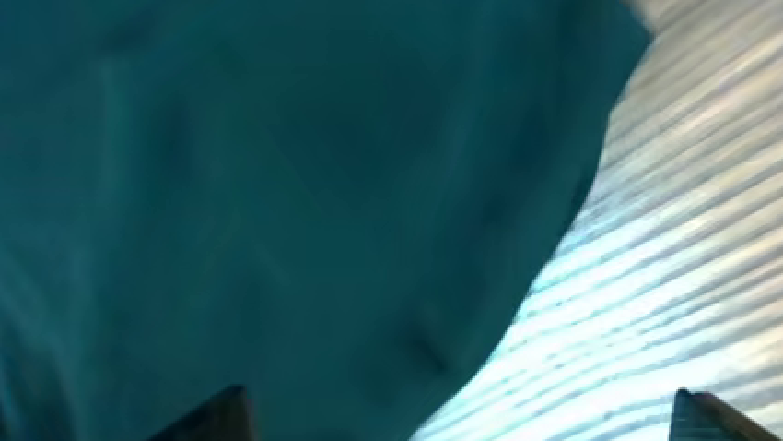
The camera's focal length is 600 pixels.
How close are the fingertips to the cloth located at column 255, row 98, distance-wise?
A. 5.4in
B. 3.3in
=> A.
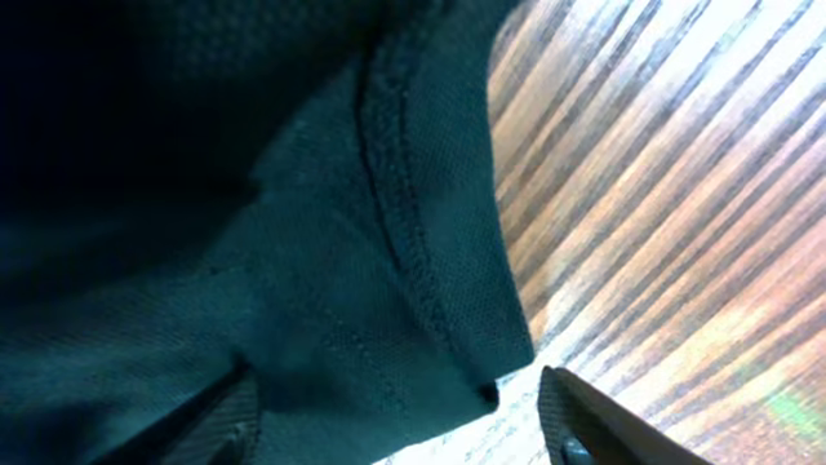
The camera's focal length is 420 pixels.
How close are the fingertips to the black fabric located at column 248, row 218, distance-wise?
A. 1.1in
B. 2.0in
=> B.
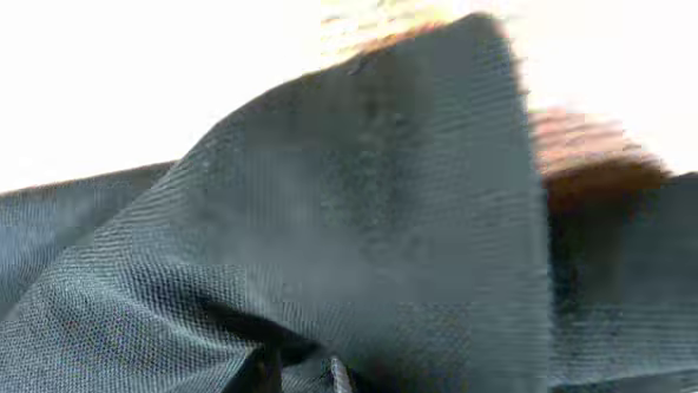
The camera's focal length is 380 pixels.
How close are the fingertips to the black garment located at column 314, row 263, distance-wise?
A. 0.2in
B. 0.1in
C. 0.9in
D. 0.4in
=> C.
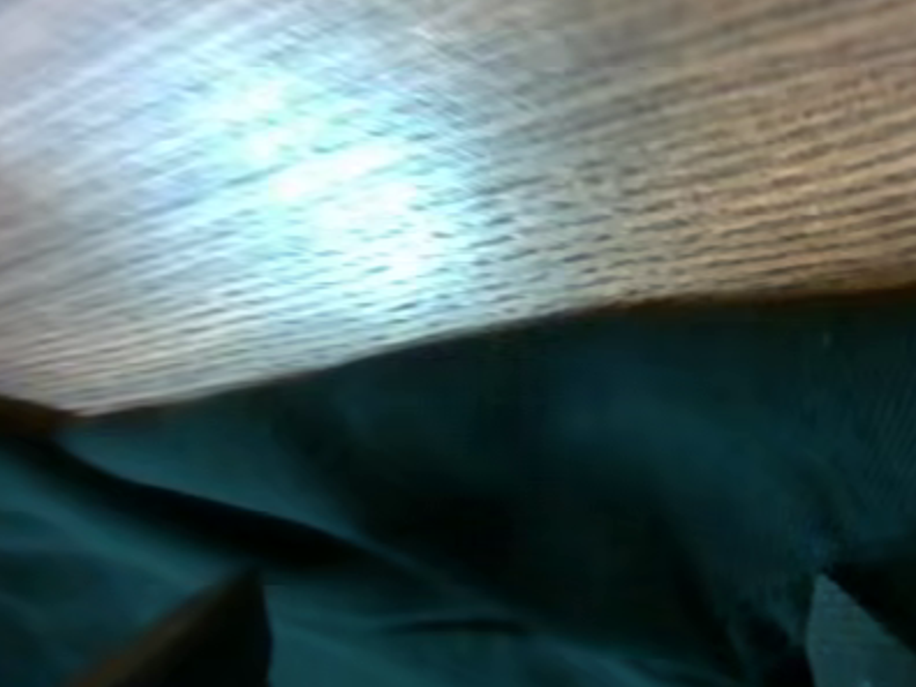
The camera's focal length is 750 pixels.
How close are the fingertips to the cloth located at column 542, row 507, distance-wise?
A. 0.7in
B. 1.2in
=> A.
